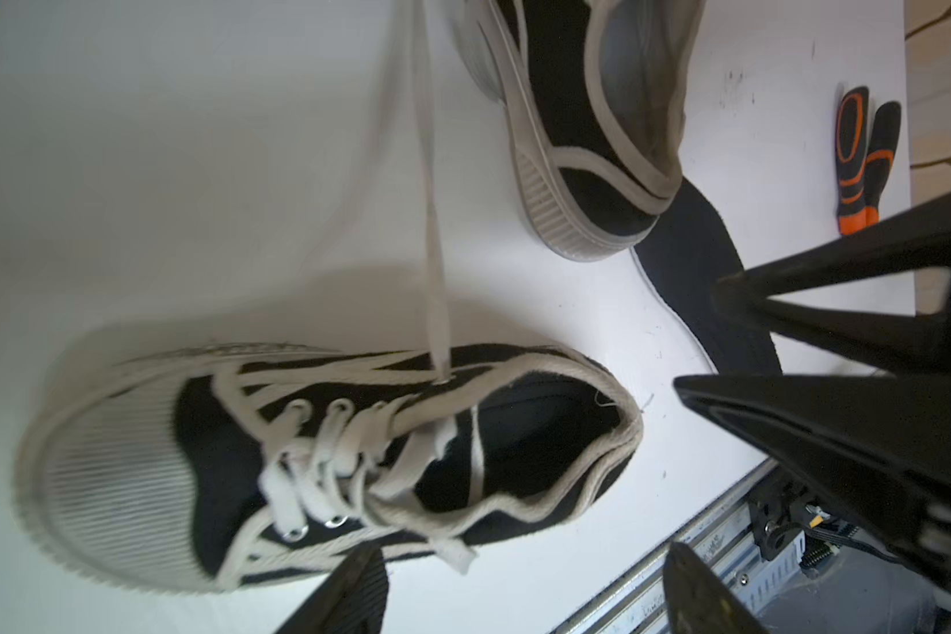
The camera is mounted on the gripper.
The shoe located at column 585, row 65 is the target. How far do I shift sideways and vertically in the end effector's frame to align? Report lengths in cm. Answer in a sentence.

To line the gripper up with the shoe located at column 585, row 65 in its own frame, it should move 2.4 centimetres right and 11.1 centimetres up.

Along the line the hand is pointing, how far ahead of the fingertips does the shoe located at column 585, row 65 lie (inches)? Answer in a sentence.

In the pointing direction, the distance still to close between the jaws and the shoe located at column 585, row 65 is 4.7 inches.

